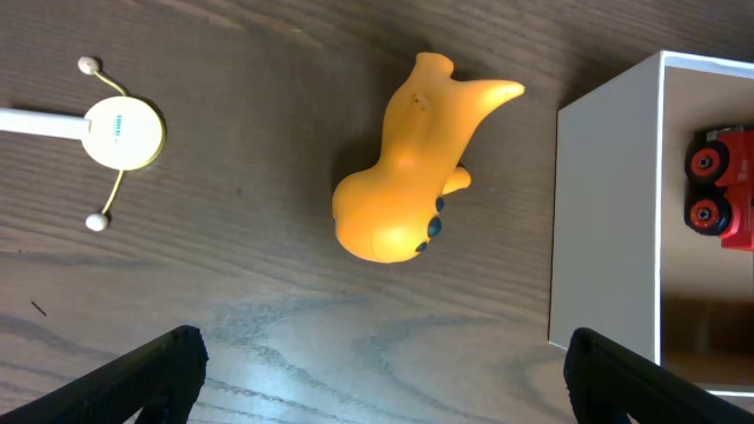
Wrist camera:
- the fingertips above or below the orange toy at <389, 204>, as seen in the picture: below
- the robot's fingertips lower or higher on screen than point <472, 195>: lower
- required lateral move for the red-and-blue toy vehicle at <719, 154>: right
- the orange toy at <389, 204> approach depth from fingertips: 13 cm
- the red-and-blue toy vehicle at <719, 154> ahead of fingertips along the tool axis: 21 cm
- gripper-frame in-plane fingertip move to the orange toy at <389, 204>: 1 cm to the right; 2 cm down
